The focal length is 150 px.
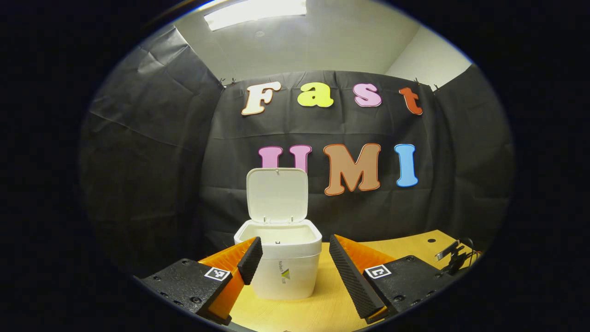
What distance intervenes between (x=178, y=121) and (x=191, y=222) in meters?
0.646

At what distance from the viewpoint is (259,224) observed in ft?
1.366

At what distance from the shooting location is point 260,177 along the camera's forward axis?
0.430 meters

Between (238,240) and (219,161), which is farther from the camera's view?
(219,161)

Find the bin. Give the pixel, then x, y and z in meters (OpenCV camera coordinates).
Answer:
(279,265), at (-0.036, 0.256, 0.265)

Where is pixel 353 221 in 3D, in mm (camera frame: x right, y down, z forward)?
(339, 353, 746)

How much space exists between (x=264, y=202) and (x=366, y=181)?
582 millimetres

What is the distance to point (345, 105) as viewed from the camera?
78.9 cm

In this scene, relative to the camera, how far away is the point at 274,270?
26.5 cm

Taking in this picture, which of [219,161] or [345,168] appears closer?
[345,168]

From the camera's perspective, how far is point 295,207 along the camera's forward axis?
446 mm

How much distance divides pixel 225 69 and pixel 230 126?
181.2 cm

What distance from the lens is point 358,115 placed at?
0.765 m

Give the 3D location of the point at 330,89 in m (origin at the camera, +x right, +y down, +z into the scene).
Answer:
(0.237, -0.581, 0.817)

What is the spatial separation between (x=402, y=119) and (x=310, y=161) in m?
0.665

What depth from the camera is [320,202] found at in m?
0.775

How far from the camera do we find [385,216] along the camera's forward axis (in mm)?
705

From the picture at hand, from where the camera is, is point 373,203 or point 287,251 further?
point 373,203
